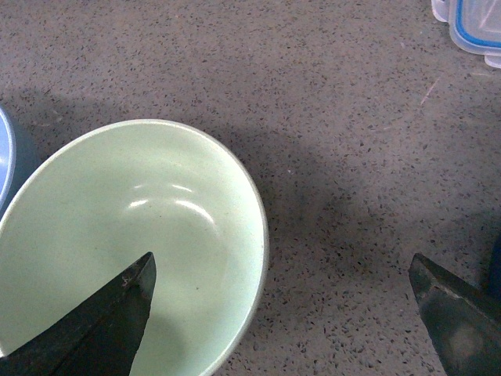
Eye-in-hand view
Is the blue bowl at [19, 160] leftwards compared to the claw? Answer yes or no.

yes

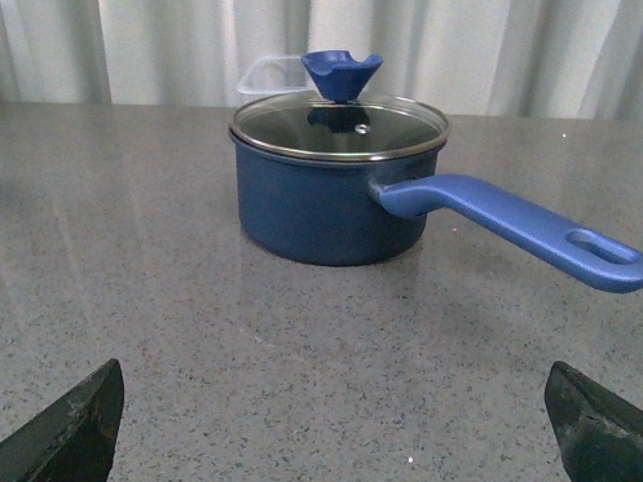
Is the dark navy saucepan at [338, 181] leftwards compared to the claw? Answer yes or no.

no

